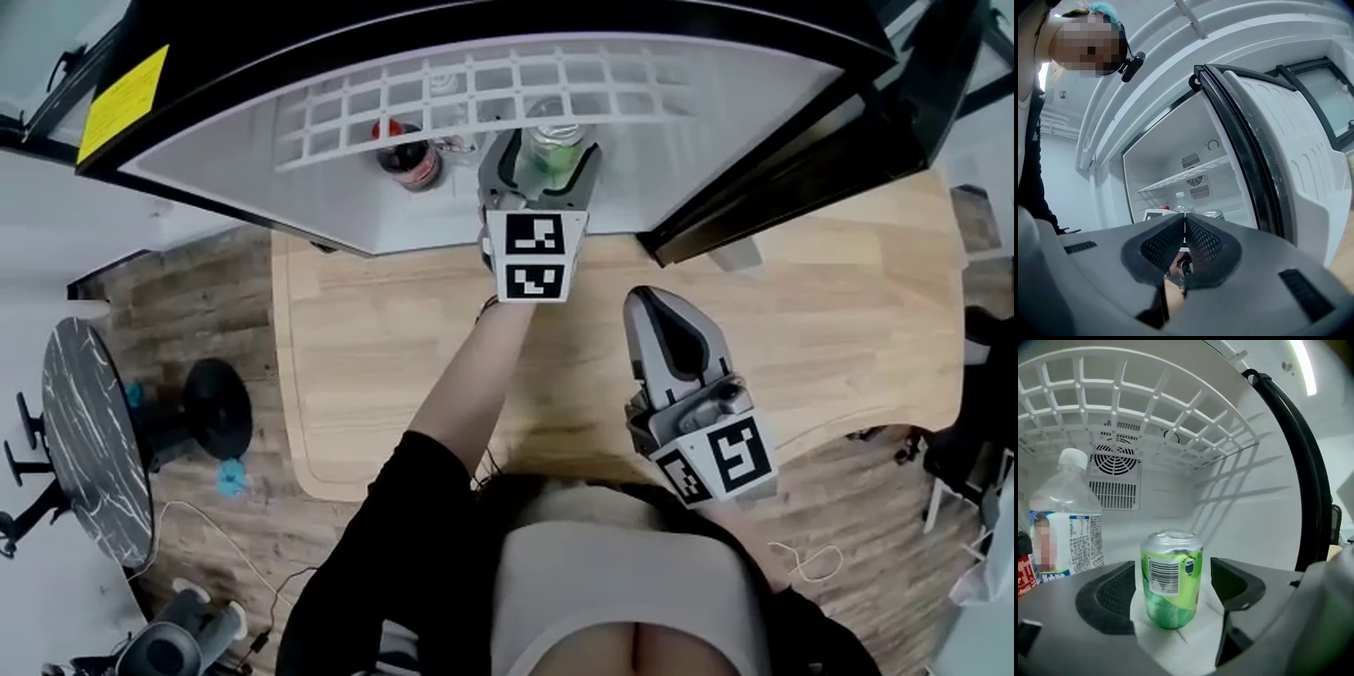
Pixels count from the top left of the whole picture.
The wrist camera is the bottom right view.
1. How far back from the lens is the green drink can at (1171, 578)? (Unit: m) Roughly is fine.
0.07
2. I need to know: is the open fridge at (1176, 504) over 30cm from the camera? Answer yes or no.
no
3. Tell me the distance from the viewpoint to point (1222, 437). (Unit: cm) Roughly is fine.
17
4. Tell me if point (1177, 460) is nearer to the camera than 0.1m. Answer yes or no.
no
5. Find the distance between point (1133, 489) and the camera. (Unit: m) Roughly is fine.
0.17
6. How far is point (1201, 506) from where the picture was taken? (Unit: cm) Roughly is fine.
21
